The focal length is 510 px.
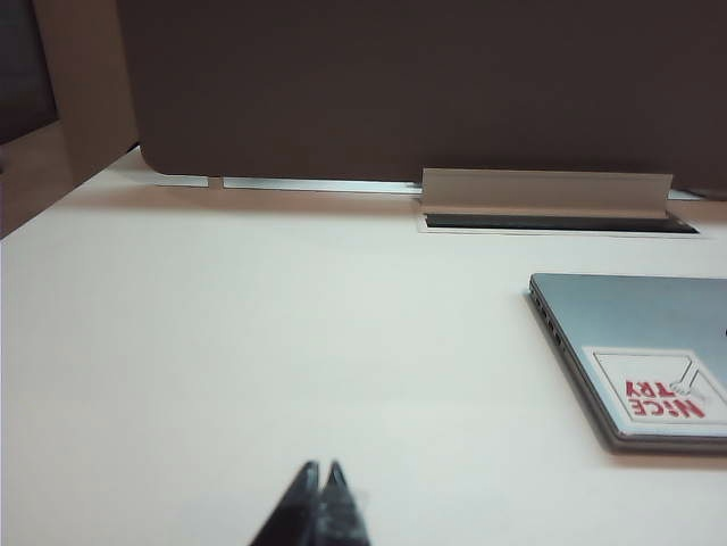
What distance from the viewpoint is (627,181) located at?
0.761 meters

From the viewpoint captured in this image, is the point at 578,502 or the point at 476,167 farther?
the point at 476,167

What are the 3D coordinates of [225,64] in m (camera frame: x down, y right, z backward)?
(-0.280, -0.197, -0.691)

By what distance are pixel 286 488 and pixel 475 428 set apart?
0.450 feet

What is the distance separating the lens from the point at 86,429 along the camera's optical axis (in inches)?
13.96

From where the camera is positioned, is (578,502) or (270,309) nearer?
(578,502)

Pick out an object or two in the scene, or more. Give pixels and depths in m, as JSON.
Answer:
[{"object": "white sticker", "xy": [658, 394], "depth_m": 0.376}]

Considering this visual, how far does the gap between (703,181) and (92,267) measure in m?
0.846

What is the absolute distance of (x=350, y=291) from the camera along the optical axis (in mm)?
532

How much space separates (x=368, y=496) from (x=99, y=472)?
6.65 inches

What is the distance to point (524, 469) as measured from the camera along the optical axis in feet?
1.103

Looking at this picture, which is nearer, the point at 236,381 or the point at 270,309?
the point at 236,381

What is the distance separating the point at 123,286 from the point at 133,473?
256 millimetres

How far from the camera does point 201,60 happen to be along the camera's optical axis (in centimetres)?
68.9

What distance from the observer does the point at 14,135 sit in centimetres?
336.7

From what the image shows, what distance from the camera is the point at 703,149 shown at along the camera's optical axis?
2.491 feet

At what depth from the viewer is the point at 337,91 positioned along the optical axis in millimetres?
711

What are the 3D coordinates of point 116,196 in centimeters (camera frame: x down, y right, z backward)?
(-11.3, -37.3, -75.3)
